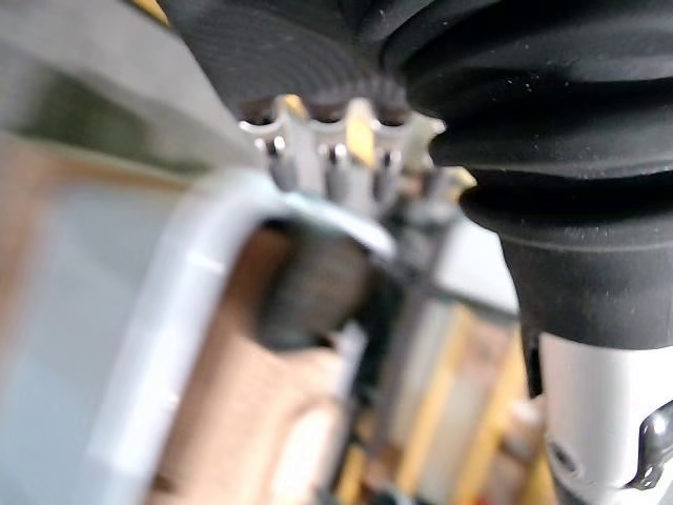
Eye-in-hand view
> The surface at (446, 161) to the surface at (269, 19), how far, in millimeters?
I get 46 millimeters.
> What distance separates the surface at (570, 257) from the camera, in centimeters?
It's roughly 6.7 centimeters from the lens.
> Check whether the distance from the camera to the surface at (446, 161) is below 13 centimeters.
Yep
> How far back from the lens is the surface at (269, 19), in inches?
Approximately 2.5 inches.
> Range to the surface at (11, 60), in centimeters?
Somewhere near 40.7 centimeters.
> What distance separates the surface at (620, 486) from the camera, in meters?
It's 0.093 meters away.
